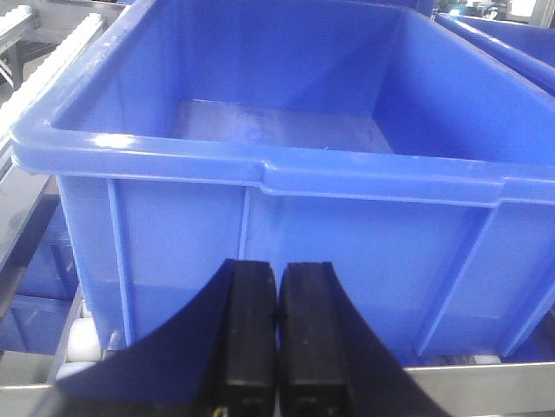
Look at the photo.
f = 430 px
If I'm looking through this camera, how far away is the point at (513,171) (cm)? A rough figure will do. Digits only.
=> 23
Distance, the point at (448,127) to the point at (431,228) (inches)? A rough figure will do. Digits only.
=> 10
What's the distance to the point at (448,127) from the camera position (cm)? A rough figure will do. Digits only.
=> 46
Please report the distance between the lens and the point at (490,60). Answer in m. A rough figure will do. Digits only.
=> 0.41
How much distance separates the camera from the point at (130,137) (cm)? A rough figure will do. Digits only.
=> 20
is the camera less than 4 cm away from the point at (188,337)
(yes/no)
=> no
